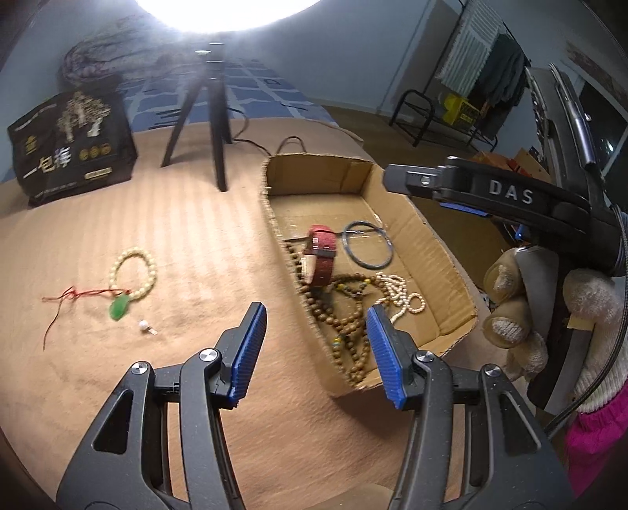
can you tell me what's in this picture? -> a gripper with blue-tipped jaws is over a tan surface with a cardboard box of beads, a red-strapped watch and a dark ring, next to a pale beaded bracelet, a black bag and a lamp on a tripod, while a gloved hand holds another gripper on the right.
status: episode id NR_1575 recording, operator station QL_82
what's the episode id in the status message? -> the episode id is NR_1575.
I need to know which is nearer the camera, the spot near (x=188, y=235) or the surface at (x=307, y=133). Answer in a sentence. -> Between the spot near (x=188, y=235) and the surface at (x=307, y=133), the lens is nearest to the spot near (x=188, y=235).
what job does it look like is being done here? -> sorting jewelry with a gripper
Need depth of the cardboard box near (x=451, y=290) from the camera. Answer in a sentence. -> In camera coordinates, the cardboard box near (x=451, y=290) has a depth of 24.0cm.
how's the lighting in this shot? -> bright lamp up top, dim background
